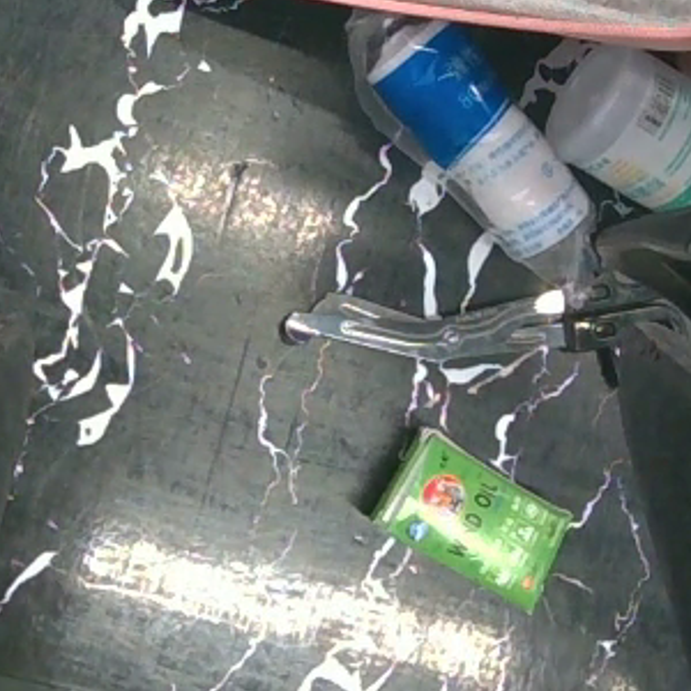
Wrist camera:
<question>Would a block dropped immediately to the image-left of the green packet near (459, 514) crowd the space between the green packet near (459, 514) and the white bottle near (643, 125)?
A: no
B: yes</question>
<answer>A</answer>
<question>If a robot misplaced the green packet near (459, 514) onto the white bottle near (643, 125)'s location, which direction in the image fixes it, left or right?
A: left
B: right</question>
<answer>A</answer>
